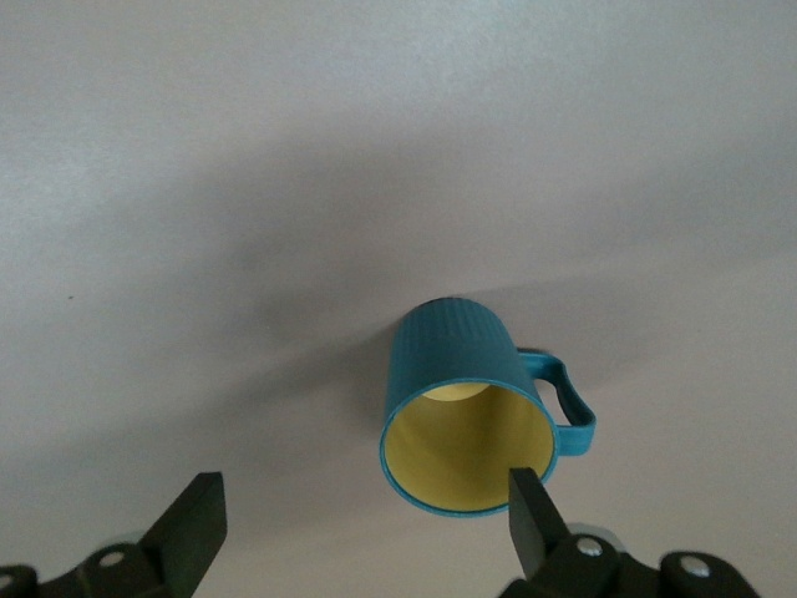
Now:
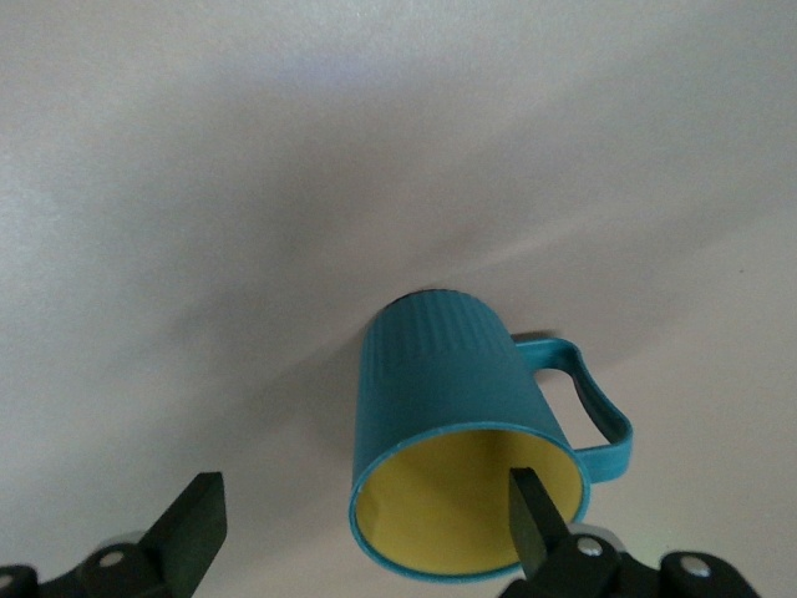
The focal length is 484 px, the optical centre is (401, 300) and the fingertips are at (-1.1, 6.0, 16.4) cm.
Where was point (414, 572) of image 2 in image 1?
[423, 504]
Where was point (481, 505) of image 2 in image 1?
[480, 458]
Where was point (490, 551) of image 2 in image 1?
[485, 495]
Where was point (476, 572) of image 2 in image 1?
[473, 510]
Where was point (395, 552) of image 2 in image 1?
[411, 486]
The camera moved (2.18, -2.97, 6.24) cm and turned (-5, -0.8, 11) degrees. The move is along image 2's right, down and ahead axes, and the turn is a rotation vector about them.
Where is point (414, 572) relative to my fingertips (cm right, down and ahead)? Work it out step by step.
Same point in image 1: (423, 504)
Lens distortion: small
Without the rotation = (423, 504) rotated by (5, 0.8, -11) degrees = (462, 448)
Disparity in y = 448 - 572 = -124 px
Pixels from centre = 448 - 300 = 148 px
Depth = (focal length × move down - pixels from centre × move ahead) / disparity = (484 × (-2.97) - 148 × 6.24) / (-124) = (-1437.48 - 923.52) / (-124) = -2361 / (-124) = 19.0 cm
Right of the camera = (x - centre x) × depth / focal length = (414 - 401) × 19.0 / 484 = 0.5 cm
Down from the camera = (y - centre y) × depth / focal length = (572 - 300) × 19.0 / 484 = 10.7 cm
Offset = (right, down, depth) - fingertips = (0.5, 10.7, 19.0) - (-1.1, 6.0, 16.4) = (1.6, 4.7, 2.6) cm
Between the fingers? no
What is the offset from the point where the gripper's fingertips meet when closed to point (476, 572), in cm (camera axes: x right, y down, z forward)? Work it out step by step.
Same point in image 1: (473, 510)
Lens distortion: small
Without the rotation = (473, 510) rotated by (5, 0.8, -11) degrees = (511, 445)
Disparity in y = 445 - 572 = -127 px
Pixels from centre = 445 - 300 = 145 px
Depth = (focal length × move down - pixels from centre × move ahead) / disparity = (484 × (-2.97) - 145 × 6.24) / (-127) = (-1437.48 - 904.8) / (-127) = -2342.28 / (-127) = 18.4 cm
Right of the camera = (x - centre x) × depth / focal length = (476 - 401) × 18.4 / 484 = 2.9 cm
Down from the camera = (y - centre y) × depth / focal length = (572 - 300) × 18.4 / 484 = 10.3 cm
Offset = (right, down, depth) - fingertips = (2.9, 10.3, 18.4) - (-1.1, 6.0, 16.4) = (4.0, 4.3, 2.0) cm
Between the fingers? no
